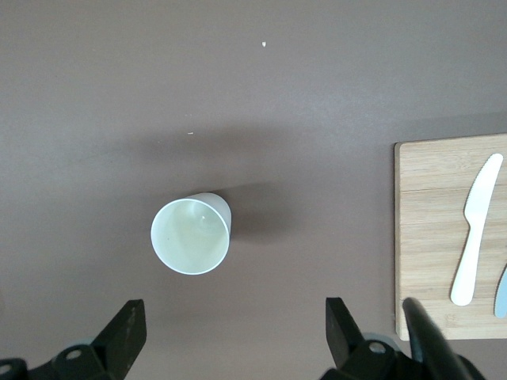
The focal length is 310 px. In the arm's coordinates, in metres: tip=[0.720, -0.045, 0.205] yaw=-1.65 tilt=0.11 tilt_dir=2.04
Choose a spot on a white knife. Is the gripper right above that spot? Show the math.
White knife: at (474, 229)
Going straight down, the gripper lands at: (261, 211)
Offset right in the image ≈ 0.236 m
Offset up in the image ≈ -0.014 m
Image right, in the arm's axes = (cos(yaw), sin(yaw)) = (cos(-1.65), sin(-1.65)) = (-0.079, -0.997)
Image up, in the arm's axes = (-sin(yaw), cos(yaw)) = (0.997, -0.079)
Move = offset right · image right + offset up · image up = 0.236 · (-0.079, -0.997) + (-0.014) · (0.997, -0.079) = (-0.033, -0.234) m
New position = tip + move = (0.720, -0.045) + (-0.033, -0.234) = (0.687, -0.279) m
Distance to move = √((-0.033)² + (-0.234)²) = 0.236 m
Lined up (within 0.02 m)? 0.236 ≥ 0.02, so no
